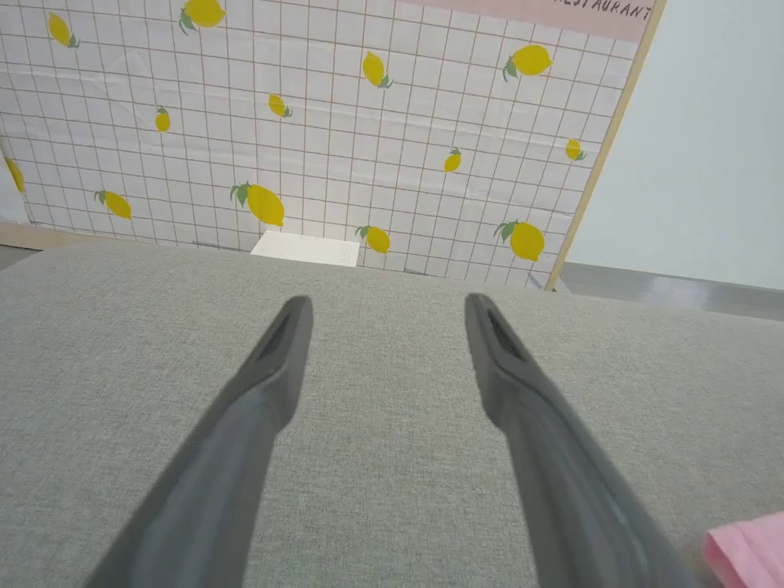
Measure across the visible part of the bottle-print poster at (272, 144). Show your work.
Physical span ≈ 124.2 cm
Edges: (2, 144), (602, 144)
Span in pixels = 602 − 2 = 600 px
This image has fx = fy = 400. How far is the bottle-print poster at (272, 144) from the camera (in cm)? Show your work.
Distance = focal length × physical span / span in pixels = 400 × 124.2 / 600 = 82.8 cm
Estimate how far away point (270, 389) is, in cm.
7.8
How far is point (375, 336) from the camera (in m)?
0.30
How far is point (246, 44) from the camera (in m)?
0.71
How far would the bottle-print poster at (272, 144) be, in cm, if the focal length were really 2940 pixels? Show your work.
Distance = focal length × physical span / span in pixels = 2940 × 124.2 / 600 = 608.6 cm
